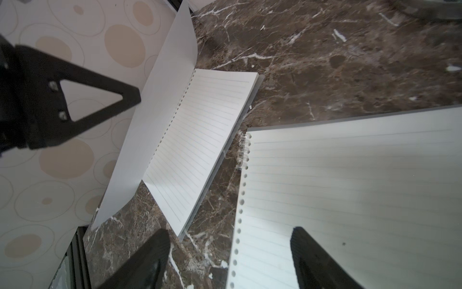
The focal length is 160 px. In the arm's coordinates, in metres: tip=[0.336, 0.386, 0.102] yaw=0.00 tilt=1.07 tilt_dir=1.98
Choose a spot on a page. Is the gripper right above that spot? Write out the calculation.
Page: pixel (214, 98)
Going straight down, the gripper lands at: (283, 235)
Error right in the image: about -0.097 m
Error up in the image: about 0.205 m
Image right, in the arm's axes = (cos(yaw), sin(yaw)) = (cos(0.00), sin(0.00)) = (1.000, 0.000)
Image up, in the arm's axes = (-sin(yaw), cos(yaw)) = (0.000, 1.000)
Move = error right * image right + error up * image up = -0.097 * (1.000, 0.000) + 0.205 * (0.000, 1.000) = (-0.097, 0.205) m
Target = tip + move = (0.336, 0.386) + (-0.097, 0.205) = (0.239, 0.591) m
Length of the move = sqrt((-0.097)^2 + 0.205^2) = 0.227 m
Lined up (within 0.02 m)? 0.227 >= 0.02, so no
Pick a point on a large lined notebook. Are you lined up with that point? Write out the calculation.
Large lined notebook: pixel (361, 181)
Going straight down, the gripper lands at: (283, 235)
Error right in the image: about 0.074 m
Error up in the image: about 0.039 m
Image right, in the arm's axes = (cos(yaw), sin(yaw)) = (cos(0.00), sin(0.00)) = (1.000, 0.000)
Image up, in the arm's axes = (-sin(yaw), cos(yaw)) = (0.000, 1.000)
Move = error right * image right + error up * image up = 0.074 * (1.000, 0.000) + 0.039 * (0.000, 1.000) = (0.074, 0.039) m
Target = tip + move = (0.336, 0.386) + (0.074, 0.039) = (0.410, 0.425) m
Length of the move = sqrt(0.074^2 + 0.039^2) = 0.084 m
Lined up (within 0.02 m)? 0.084 >= 0.02, so no
